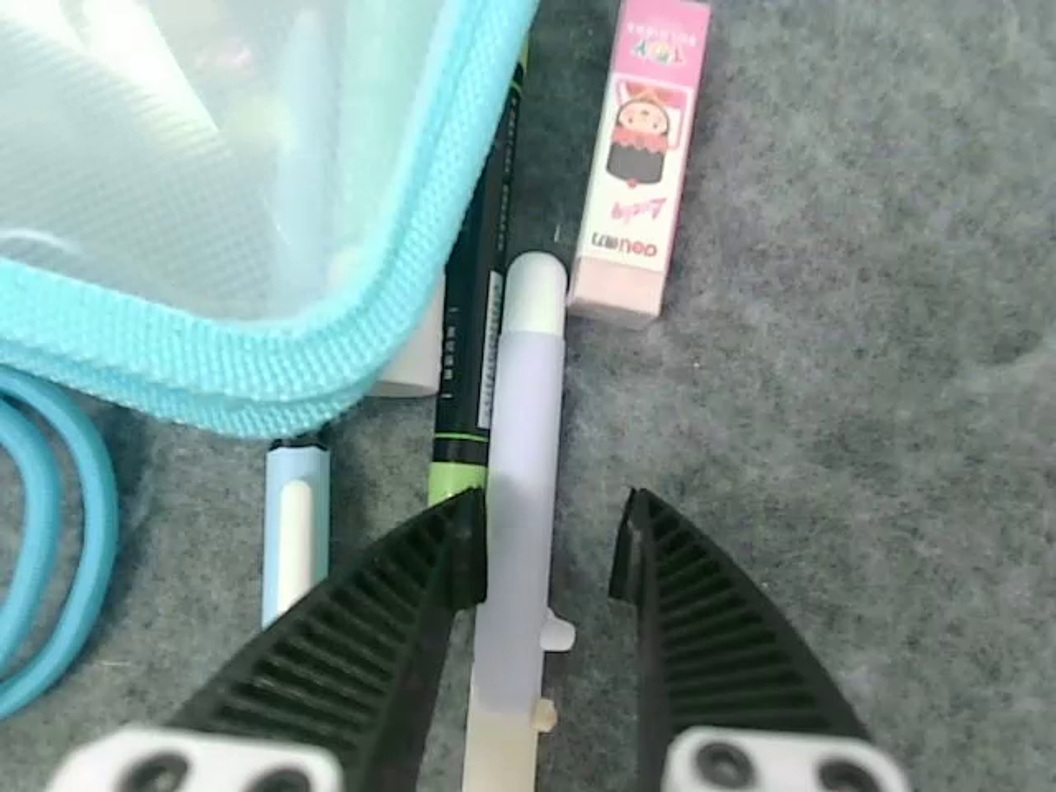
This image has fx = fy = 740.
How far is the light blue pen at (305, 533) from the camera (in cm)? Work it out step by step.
True size ≈ 1.1 cm
Endpoints: (265, 532), (329, 534)
Apparent size = sqrt((329 - 265)^2 + (534 - 532)^2) = 64 px
Distance = focal length * true size / apparent size = 740 * 1.1 / 64 = 12.7 cm
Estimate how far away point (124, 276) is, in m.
0.13
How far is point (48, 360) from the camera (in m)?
0.10
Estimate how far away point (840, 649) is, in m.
0.14
